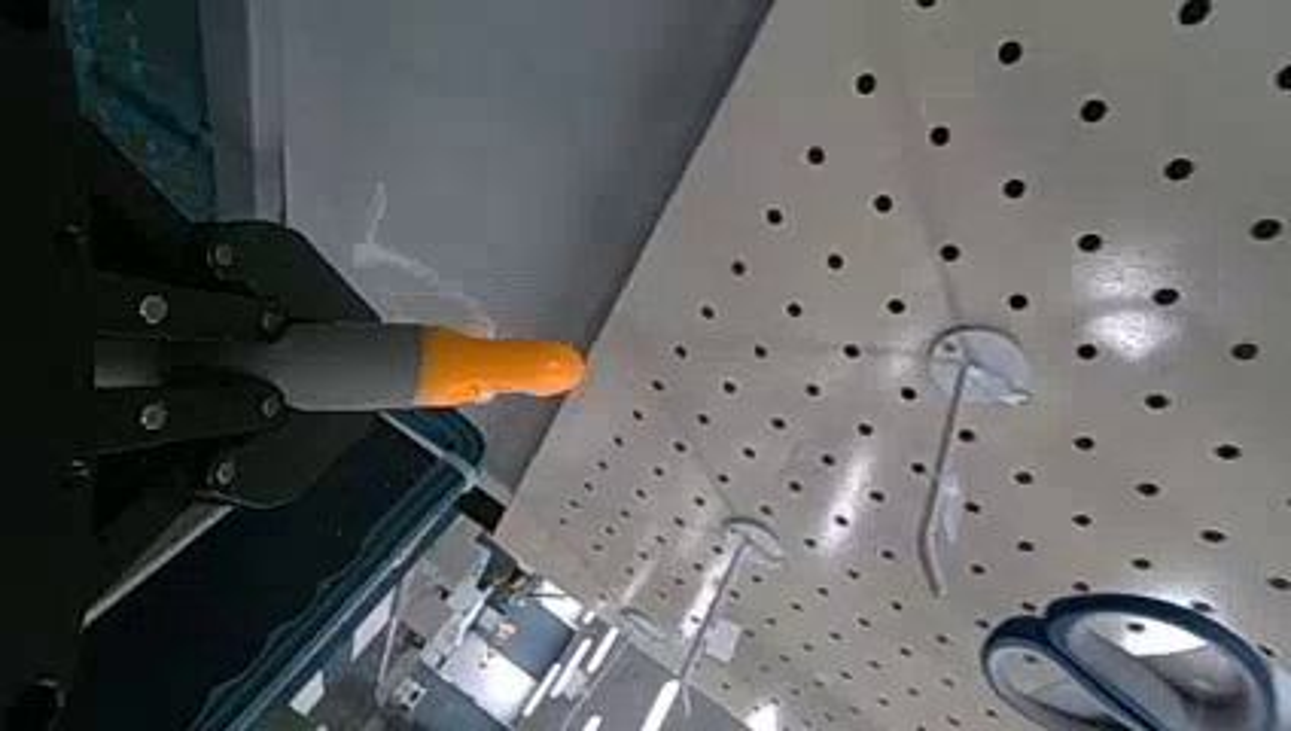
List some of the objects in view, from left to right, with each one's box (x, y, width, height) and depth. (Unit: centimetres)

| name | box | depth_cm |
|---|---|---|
| white pegboard | [499, 0, 792, 731] | 19.6 |
| metal pegboard hook | [676, 518, 110, 198] | 37.1 |
| metal pegboard hook | [916, 329, 116, 268] | 24.6 |
| blue-handled scissors | [980, 594, 299, 137] | 20.8 |

